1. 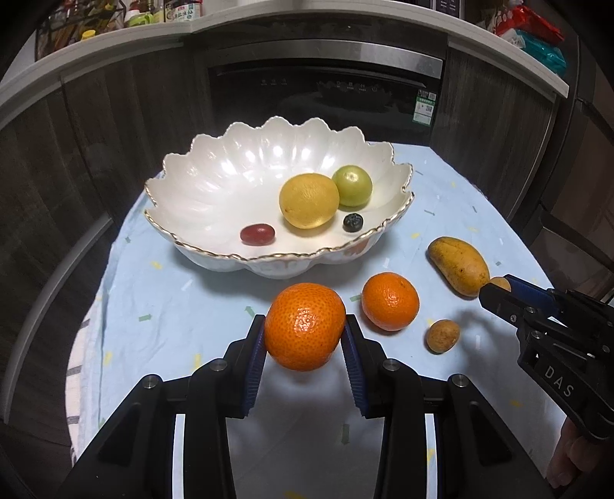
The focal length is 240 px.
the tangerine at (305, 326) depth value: 10 cm
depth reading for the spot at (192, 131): 55 cm
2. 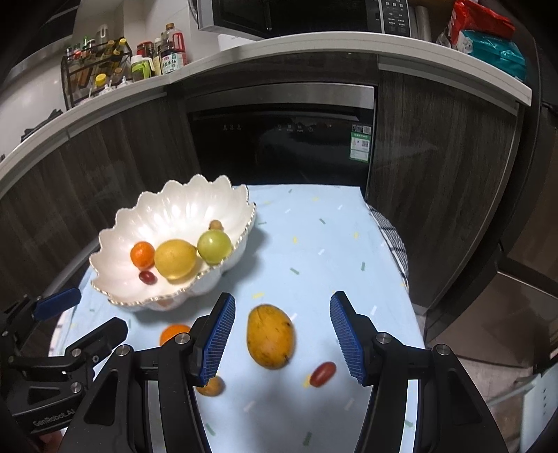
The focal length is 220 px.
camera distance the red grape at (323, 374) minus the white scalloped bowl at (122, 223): -15 cm
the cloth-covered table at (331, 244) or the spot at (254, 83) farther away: the spot at (254, 83)
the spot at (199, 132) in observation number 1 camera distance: 58 cm
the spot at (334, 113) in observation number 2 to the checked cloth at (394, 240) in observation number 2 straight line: 29 cm
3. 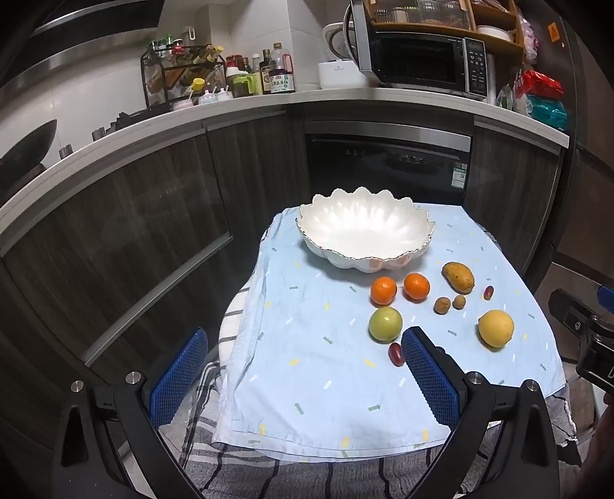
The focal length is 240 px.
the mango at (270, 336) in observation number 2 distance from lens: 19 cm
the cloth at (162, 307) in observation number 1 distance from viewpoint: 18 cm
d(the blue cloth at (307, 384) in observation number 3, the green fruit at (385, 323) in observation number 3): 13 cm
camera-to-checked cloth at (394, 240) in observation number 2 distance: 31 cm
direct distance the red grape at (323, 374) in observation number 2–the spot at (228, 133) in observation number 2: 63 cm
